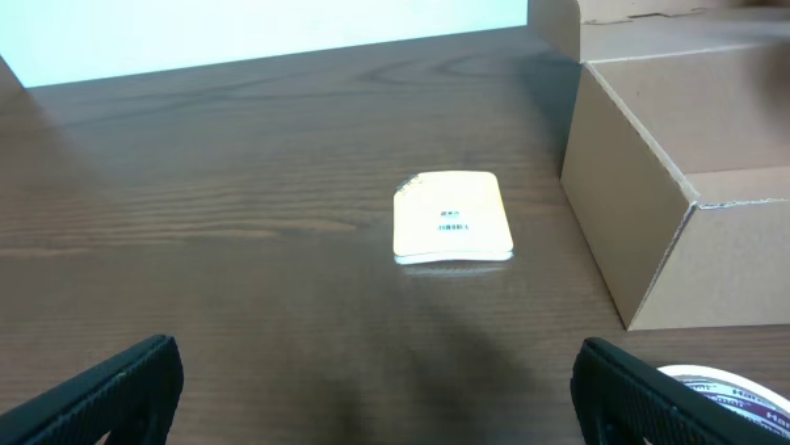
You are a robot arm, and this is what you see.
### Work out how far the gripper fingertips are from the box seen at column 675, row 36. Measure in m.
0.339 m, roughly.

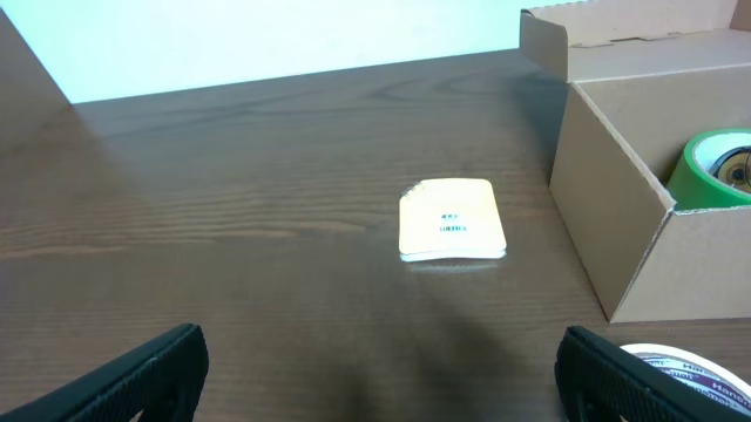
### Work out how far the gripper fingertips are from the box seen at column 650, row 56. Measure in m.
0.346 m, roughly.

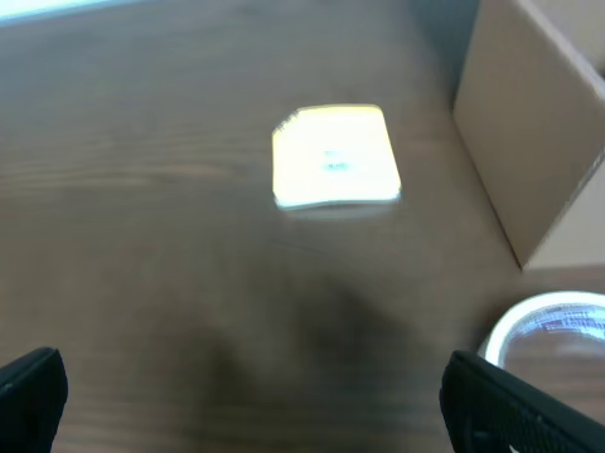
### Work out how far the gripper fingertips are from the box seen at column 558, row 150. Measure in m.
0.168 m, roughly.

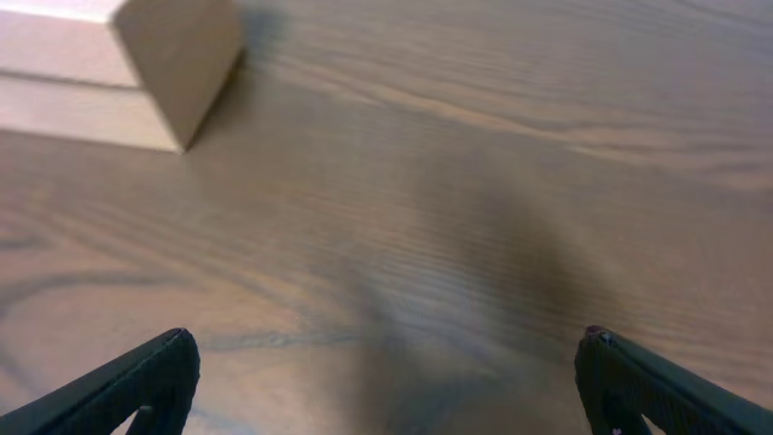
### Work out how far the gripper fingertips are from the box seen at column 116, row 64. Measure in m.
0.222 m, roughly.

